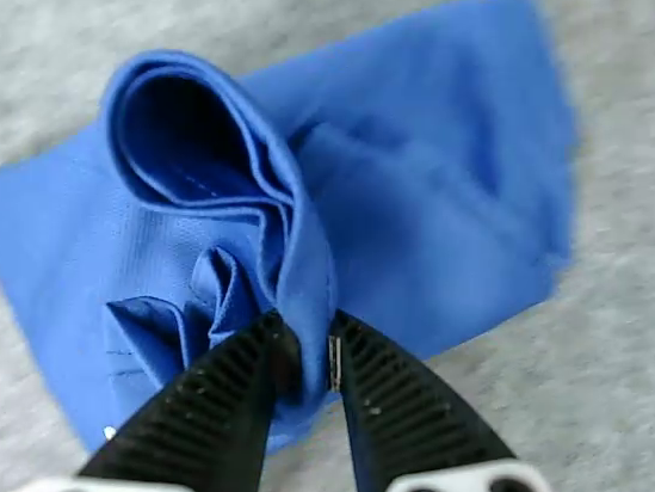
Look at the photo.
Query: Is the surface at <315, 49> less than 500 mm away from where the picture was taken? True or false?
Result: true
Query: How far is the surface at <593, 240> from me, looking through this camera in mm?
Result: 223
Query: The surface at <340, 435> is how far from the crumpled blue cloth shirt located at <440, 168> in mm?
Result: 121
